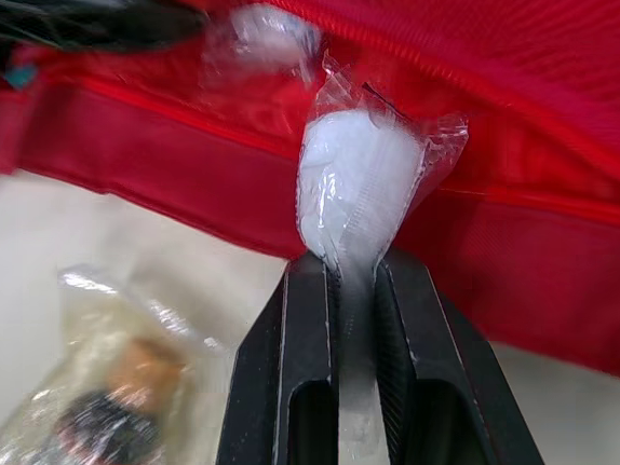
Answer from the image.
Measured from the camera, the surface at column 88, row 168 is 158 mm away.
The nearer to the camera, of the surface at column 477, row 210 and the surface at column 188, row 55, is the surface at column 477, row 210.
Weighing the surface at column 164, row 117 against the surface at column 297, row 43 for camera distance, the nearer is the surface at column 297, row 43.
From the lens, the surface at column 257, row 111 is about 136 mm away.
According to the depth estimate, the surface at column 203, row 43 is 136 mm from the camera.
